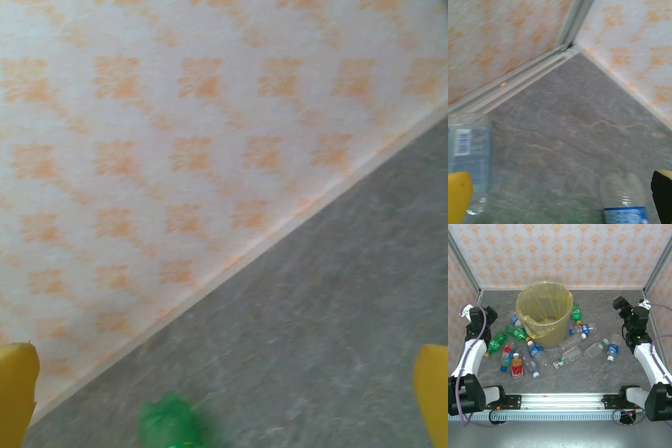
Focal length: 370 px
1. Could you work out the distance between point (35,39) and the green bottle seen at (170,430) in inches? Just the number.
16.4
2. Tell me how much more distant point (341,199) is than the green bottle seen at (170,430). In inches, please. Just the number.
4.4
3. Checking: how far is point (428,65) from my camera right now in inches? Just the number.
18.1
